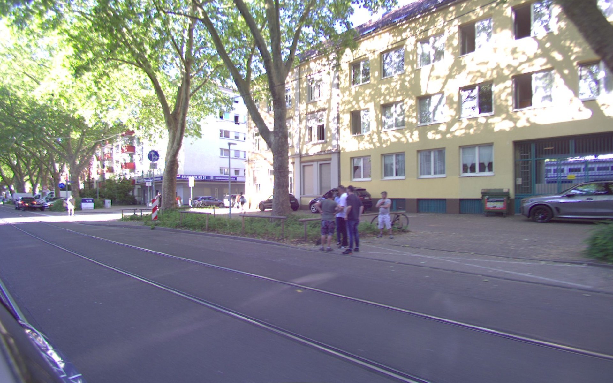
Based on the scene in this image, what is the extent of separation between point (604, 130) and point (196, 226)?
19.1m

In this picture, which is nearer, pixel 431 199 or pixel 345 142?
pixel 431 199

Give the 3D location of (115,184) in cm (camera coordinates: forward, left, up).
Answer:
(5671, 3316, 97)

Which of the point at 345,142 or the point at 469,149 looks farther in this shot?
the point at 345,142

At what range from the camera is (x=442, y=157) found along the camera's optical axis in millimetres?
19757

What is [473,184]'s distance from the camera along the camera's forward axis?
1825 centimetres

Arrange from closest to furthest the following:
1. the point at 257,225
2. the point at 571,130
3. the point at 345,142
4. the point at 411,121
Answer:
the point at 257,225, the point at 571,130, the point at 411,121, the point at 345,142

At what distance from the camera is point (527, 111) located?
54.2ft

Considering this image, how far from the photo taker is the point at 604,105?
1454 cm

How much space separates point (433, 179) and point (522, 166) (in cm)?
459

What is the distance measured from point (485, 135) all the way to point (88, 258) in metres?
19.1

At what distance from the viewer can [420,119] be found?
20.7 m

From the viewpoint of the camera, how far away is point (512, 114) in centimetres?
1698

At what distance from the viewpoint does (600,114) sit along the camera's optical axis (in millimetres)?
14638

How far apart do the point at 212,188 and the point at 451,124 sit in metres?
34.7

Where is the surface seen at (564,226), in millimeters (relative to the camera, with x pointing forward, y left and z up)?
(12432, -10252, -1352)

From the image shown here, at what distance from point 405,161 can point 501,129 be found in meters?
5.64

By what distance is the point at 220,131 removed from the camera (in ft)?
156

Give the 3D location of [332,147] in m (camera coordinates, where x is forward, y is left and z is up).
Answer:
(25.19, -2.45, 3.26)

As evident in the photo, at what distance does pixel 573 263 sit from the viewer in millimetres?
6665

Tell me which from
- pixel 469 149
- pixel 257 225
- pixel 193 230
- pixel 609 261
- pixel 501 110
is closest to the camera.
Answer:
pixel 609 261

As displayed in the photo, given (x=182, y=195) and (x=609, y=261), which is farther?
(x=182, y=195)

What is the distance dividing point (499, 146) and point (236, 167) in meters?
38.1
